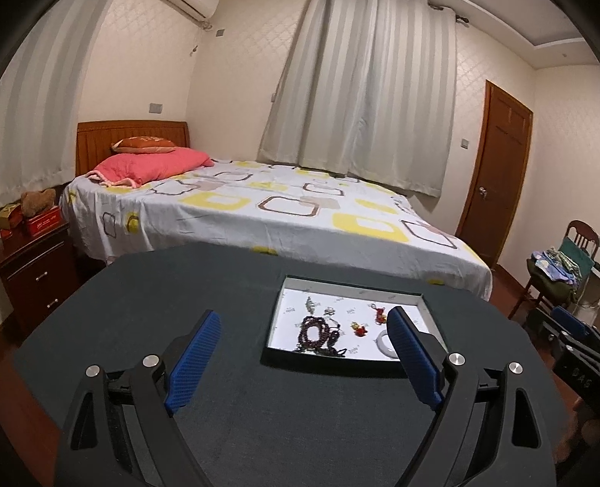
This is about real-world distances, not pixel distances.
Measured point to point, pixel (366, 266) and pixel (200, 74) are 93.1 in apart.
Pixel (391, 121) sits 65.8 in from the camera.
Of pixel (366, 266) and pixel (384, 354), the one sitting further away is pixel (366, 266).
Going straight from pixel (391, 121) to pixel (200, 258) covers 72.5 in.
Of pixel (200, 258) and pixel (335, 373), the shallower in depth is pixel (335, 373).
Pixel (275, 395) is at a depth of 10.7 in.
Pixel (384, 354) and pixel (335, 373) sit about 4.0 in from each other.
